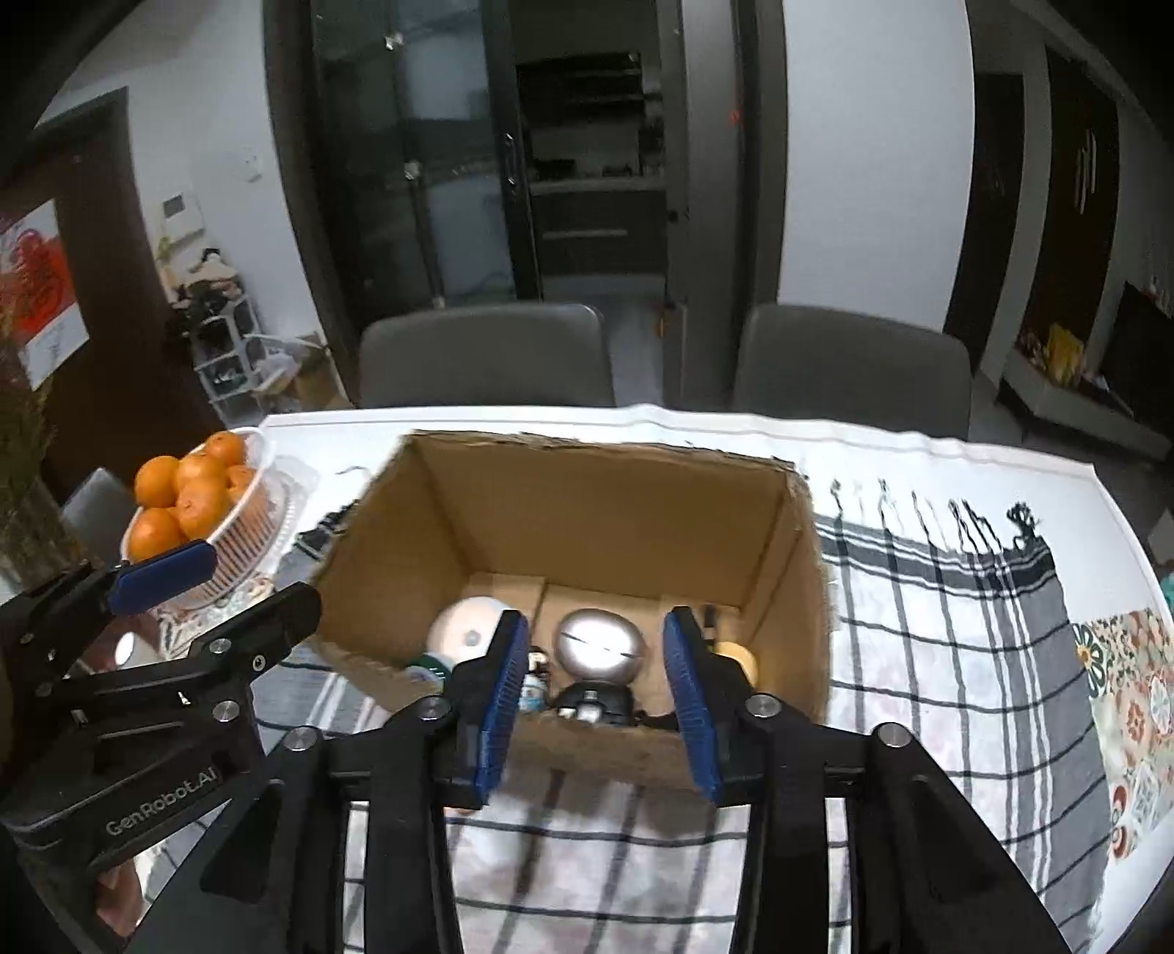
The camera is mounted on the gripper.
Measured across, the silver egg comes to 6.1 centimeters.
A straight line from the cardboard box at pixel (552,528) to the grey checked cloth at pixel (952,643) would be 34.5 centimeters long.
